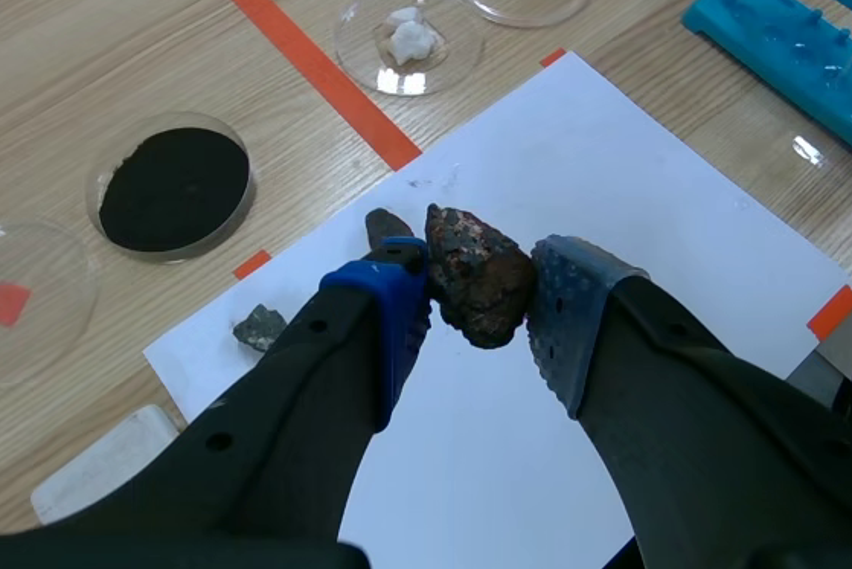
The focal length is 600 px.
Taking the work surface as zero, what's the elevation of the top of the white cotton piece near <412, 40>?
1.5 cm

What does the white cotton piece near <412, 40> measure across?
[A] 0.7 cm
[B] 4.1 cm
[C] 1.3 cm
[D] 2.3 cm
[D] 2.3 cm

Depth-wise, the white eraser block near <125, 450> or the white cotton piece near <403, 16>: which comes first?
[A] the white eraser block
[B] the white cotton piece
[A] the white eraser block

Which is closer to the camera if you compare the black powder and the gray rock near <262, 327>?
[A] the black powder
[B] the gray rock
[B] the gray rock

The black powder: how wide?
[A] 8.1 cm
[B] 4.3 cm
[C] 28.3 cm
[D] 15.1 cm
[A] 8.1 cm

